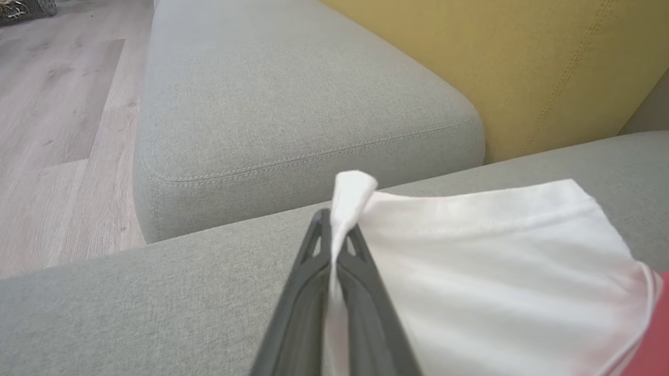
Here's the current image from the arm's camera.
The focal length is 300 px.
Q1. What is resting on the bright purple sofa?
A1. The sofa isn't purple but grey and yellow, and a white and red cloth is resting on it.

Q2. At what distance from the camera does the yellow backrest near (x=489, y=34) appear in centimeters?
A2. 50.7 centimeters

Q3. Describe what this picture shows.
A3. A dark gripper pinches a white piece of fabric with a red part beside it, over a grey sofa with a yellow back and a wood-look floor to the left.

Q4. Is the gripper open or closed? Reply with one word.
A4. Closed

